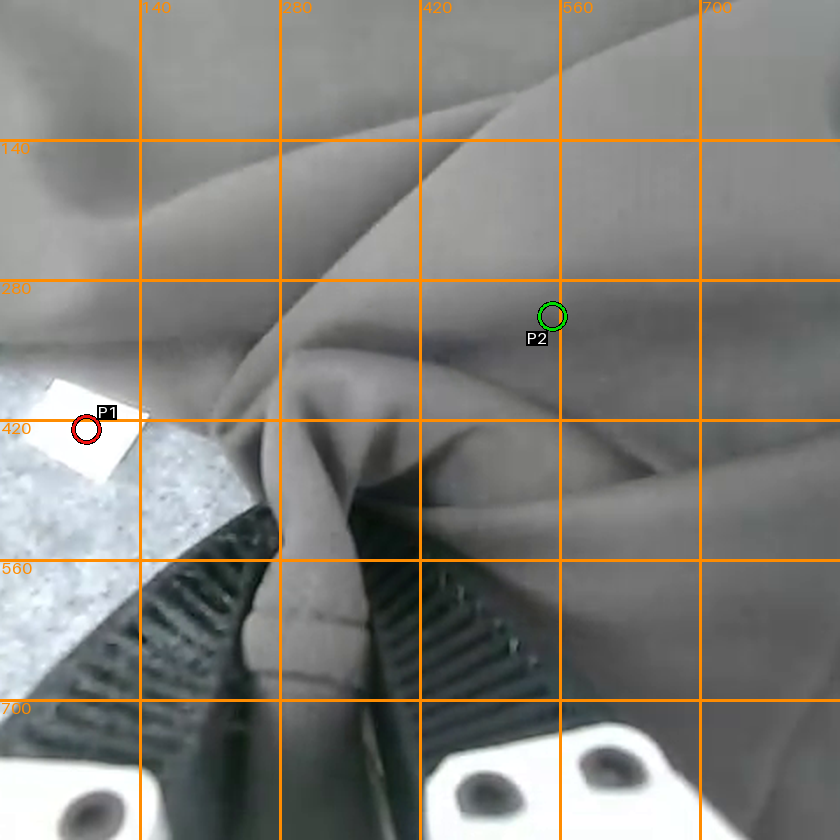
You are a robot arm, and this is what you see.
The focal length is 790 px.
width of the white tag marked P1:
15 millimeters
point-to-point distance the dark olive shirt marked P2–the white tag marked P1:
73 millimeters
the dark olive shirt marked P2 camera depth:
119 millimeters
